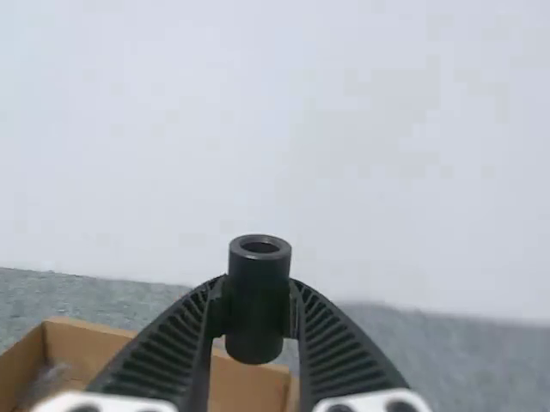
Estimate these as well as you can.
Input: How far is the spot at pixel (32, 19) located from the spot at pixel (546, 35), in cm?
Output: about 50.9 cm
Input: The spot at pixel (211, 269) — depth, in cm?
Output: about 49.7 cm
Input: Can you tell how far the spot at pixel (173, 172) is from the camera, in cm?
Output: about 44.0 cm
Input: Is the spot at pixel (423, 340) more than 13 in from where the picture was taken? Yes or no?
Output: yes
